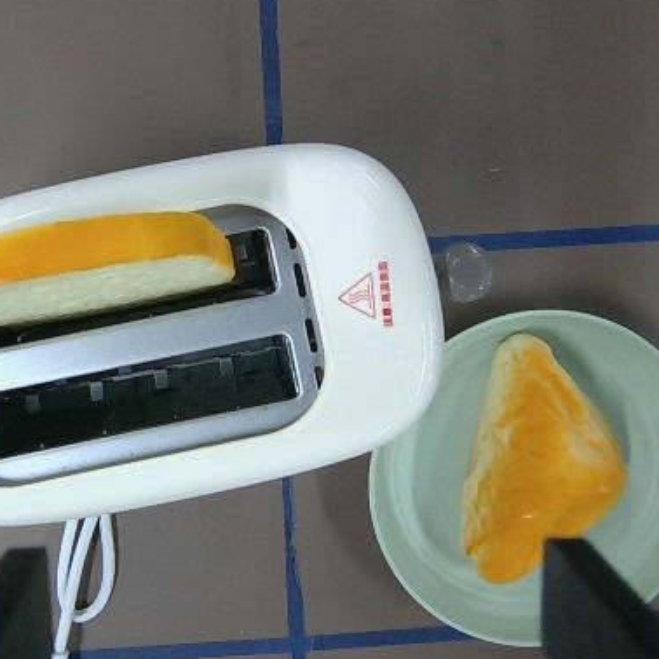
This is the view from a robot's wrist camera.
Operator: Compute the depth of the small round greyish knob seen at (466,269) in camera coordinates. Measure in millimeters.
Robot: 472 mm
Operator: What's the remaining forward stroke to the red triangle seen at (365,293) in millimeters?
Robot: 153 mm
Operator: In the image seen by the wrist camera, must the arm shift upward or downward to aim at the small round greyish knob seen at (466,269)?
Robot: up
